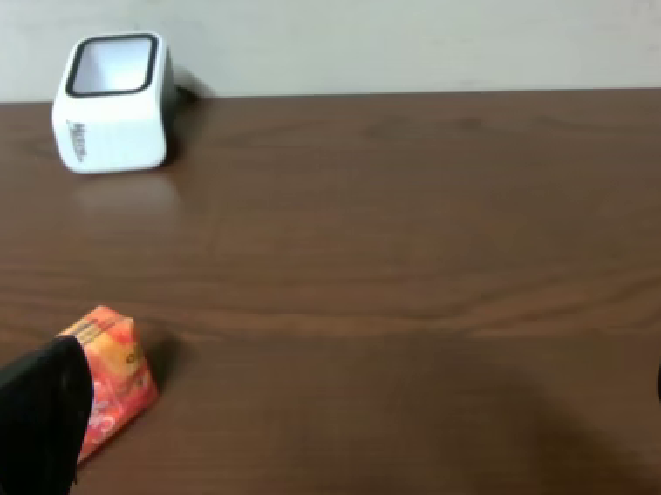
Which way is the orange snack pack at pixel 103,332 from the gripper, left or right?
left
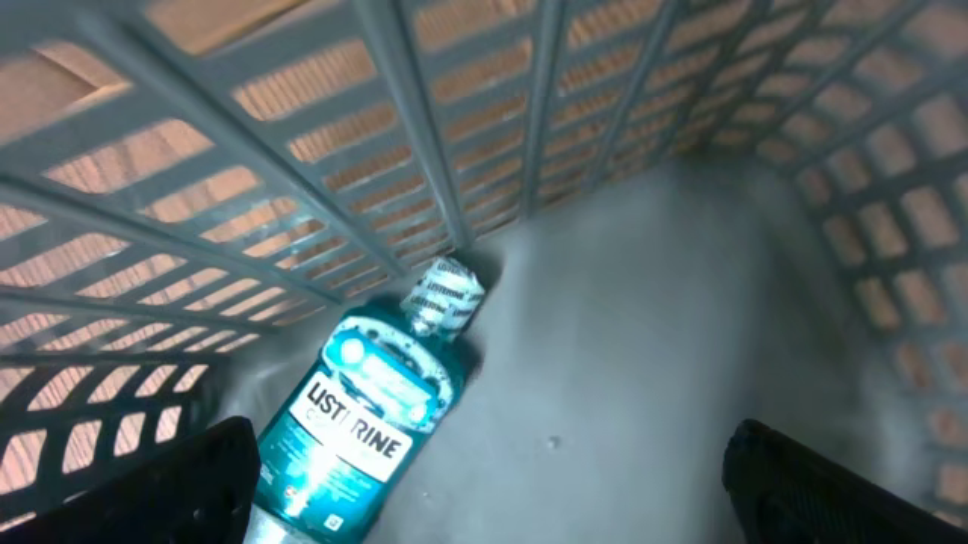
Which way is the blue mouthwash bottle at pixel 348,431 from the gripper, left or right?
left
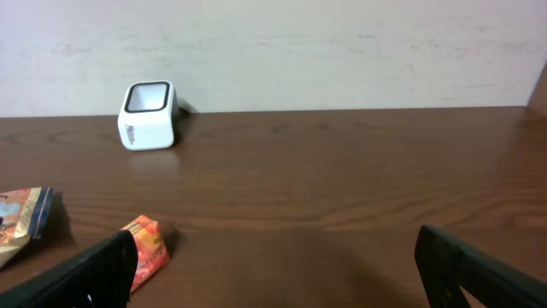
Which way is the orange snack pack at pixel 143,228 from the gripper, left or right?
left
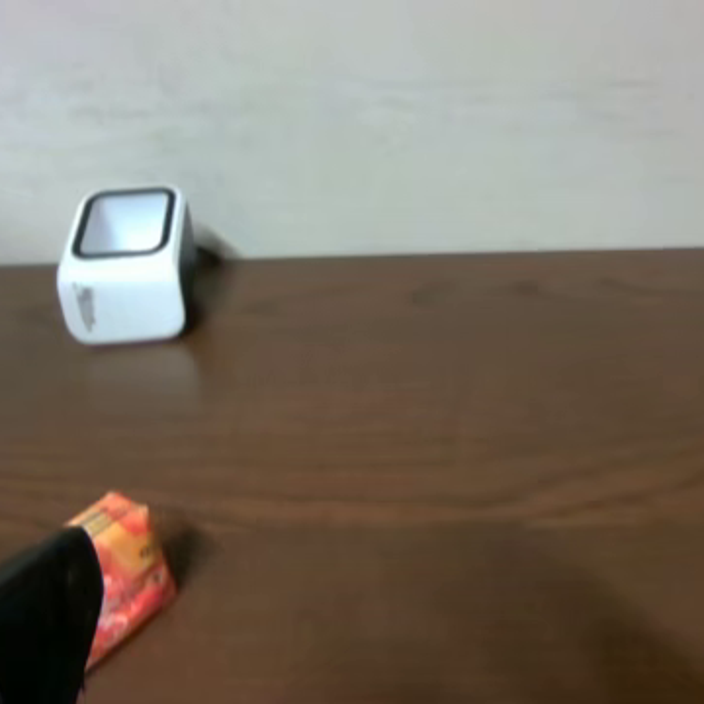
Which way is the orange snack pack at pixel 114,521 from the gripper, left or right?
left
